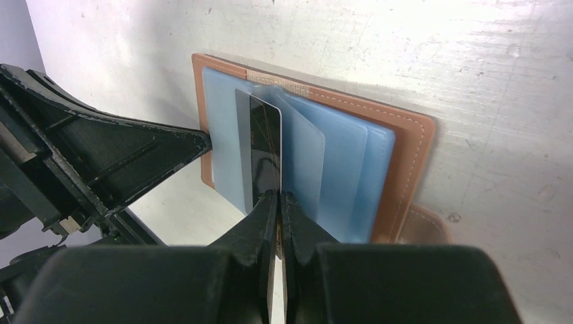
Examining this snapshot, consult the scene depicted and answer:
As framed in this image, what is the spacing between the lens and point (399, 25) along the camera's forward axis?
0.382 ft

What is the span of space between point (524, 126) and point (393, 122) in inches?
1.76

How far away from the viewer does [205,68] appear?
0.197 metres

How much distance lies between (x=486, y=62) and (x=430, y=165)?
4.4cm

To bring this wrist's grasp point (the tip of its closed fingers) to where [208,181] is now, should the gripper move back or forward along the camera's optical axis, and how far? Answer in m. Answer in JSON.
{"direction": "forward", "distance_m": 0.086}

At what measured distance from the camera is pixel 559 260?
104 millimetres

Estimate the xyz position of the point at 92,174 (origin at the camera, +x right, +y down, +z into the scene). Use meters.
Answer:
(-0.119, 0.008, 0.181)

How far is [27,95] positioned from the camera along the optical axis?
0.161 meters

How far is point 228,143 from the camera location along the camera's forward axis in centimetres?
18.8

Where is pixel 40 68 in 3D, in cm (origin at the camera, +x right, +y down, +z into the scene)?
(-42.8, -16.3, 50.8)

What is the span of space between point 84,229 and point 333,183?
15.0 centimetres

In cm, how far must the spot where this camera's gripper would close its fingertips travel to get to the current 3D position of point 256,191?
2.5

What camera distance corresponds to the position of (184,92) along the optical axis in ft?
0.762

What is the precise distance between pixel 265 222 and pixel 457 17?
9.9 centimetres

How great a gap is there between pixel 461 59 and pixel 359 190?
63 mm

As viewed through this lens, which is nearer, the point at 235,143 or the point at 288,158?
the point at 288,158

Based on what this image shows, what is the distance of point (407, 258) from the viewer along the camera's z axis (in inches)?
1.29

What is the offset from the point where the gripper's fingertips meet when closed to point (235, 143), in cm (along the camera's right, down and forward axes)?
(-2.7, -2.9, 2.9)

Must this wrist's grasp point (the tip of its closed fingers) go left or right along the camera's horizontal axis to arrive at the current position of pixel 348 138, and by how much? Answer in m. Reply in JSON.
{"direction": "right", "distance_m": 0.030}

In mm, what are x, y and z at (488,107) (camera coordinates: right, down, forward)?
(74, -19, 105)

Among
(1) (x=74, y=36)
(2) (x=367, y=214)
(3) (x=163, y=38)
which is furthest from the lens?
(1) (x=74, y=36)

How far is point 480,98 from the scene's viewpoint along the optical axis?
0.106 m

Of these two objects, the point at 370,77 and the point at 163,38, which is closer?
the point at 370,77

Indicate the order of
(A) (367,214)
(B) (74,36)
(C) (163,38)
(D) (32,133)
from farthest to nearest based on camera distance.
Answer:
1. (B) (74,36)
2. (C) (163,38)
3. (D) (32,133)
4. (A) (367,214)

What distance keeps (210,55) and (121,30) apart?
0.135 m

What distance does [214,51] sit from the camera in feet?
0.638

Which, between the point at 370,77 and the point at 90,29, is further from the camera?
the point at 90,29
